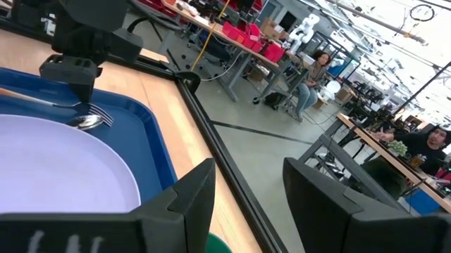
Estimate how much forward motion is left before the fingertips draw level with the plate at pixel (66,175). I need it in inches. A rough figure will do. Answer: About 6 in.
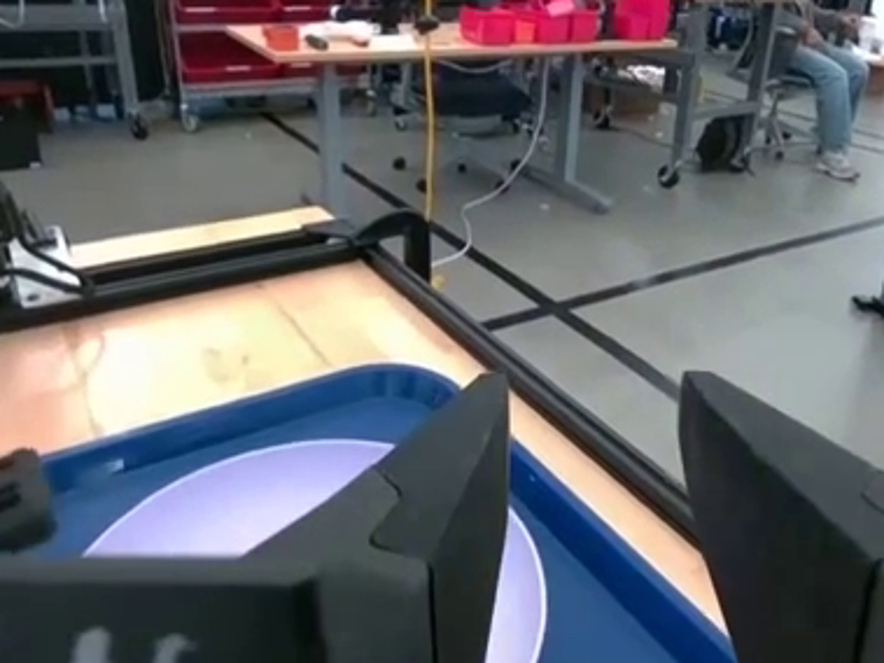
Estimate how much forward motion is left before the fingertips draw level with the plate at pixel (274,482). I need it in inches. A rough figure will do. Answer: About 12 in.
